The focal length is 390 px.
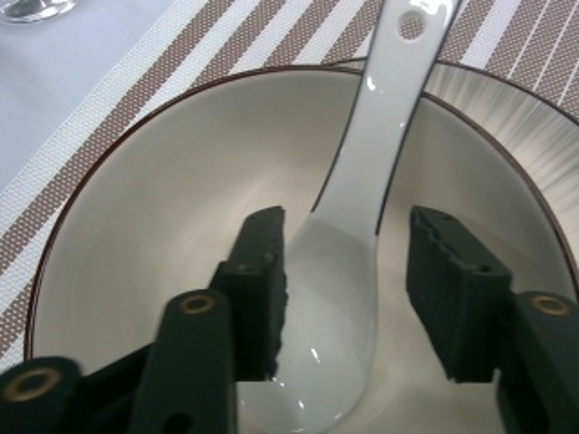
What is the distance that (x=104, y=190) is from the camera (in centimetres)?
9.6

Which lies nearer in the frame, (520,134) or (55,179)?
(520,134)

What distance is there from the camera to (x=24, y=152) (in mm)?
179

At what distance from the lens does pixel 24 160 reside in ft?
0.583

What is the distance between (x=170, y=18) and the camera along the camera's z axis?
198 mm

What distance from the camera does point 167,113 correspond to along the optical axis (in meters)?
0.098

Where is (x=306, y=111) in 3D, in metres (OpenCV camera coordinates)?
(0.005, -0.030, 0.112)

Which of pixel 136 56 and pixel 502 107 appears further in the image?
pixel 136 56

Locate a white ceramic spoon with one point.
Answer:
(364, 181)

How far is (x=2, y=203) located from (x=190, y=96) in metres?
0.123

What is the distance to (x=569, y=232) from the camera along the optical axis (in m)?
0.142

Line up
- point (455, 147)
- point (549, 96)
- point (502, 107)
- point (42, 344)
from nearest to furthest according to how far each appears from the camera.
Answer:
point (42, 344)
point (455, 147)
point (502, 107)
point (549, 96)

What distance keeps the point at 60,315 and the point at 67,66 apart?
0.151 m

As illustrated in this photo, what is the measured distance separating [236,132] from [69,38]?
140 millimetres

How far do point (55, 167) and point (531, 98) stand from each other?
19.5 centimetres

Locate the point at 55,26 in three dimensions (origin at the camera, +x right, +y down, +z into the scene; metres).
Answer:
(-0.116, -0.095, 0.201)

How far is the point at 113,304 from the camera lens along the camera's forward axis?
104 mm

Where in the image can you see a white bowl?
(154,225)

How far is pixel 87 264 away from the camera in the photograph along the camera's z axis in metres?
0.095
